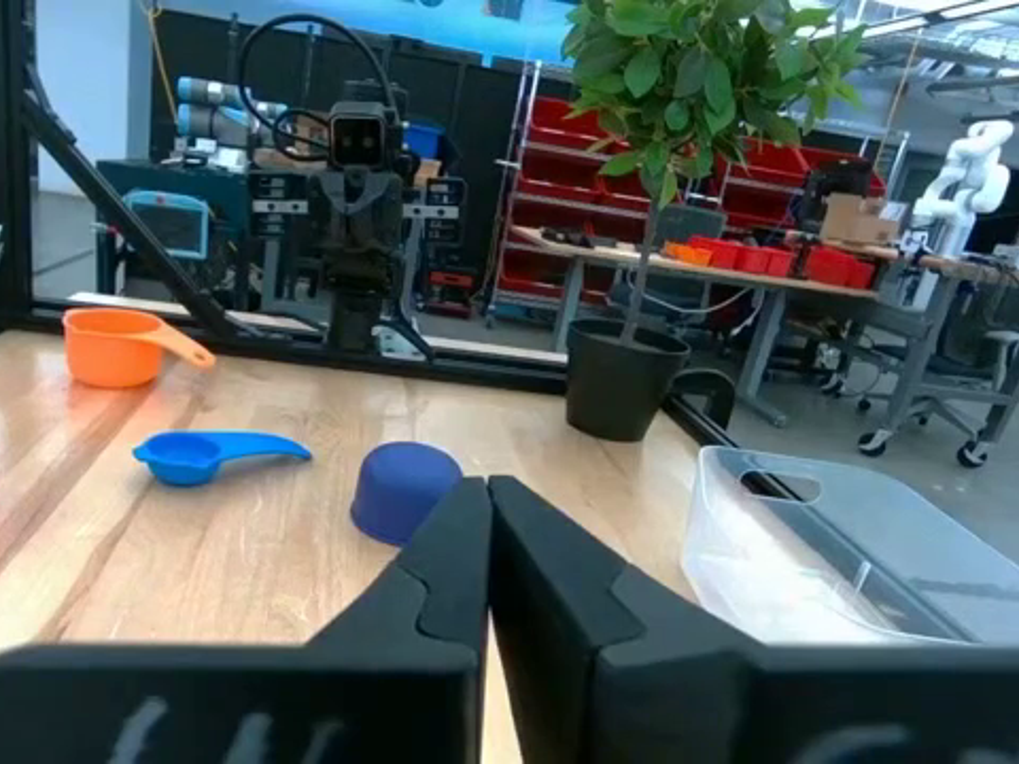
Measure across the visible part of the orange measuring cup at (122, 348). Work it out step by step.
Physical size ≈ 11.2 cm
Endpoints: (66, 348), (204, 348)
Apparent size = 204 - 66 = 138 px
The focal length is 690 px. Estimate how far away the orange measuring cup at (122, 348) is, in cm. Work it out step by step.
Distance from the camera = focal length · physical size / apparent size = 690 · 11.2 / 138 = 56.0 cm
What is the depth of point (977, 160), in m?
2.733
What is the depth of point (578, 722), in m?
0.063
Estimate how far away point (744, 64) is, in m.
0.505
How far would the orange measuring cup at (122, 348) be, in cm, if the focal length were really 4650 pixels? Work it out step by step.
Distance from the camera = focal length · physical size / apparent size = 4650 · 11.2 / 138 = 377.4 cm
